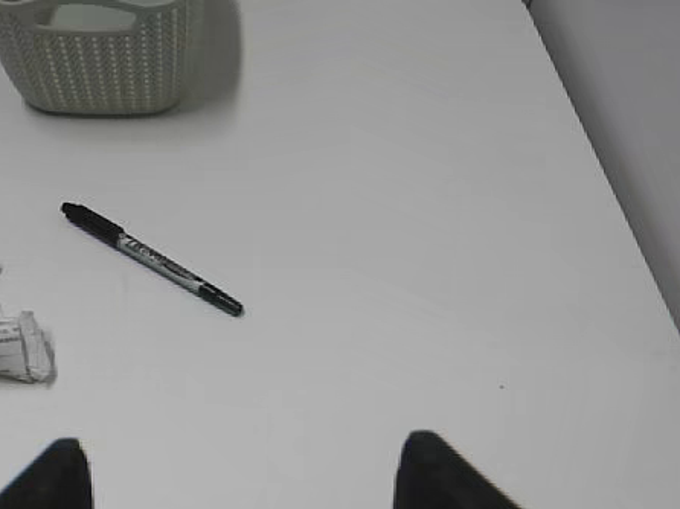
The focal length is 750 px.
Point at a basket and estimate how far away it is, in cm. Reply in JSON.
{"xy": [78, 57], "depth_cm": 48.7}
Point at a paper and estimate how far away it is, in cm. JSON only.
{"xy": [0, 343], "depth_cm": 38.6}
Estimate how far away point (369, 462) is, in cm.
38.3
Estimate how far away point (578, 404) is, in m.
0.409
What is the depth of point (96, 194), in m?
0.495
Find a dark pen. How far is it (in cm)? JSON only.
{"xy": [81, 217], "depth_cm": 47.1}
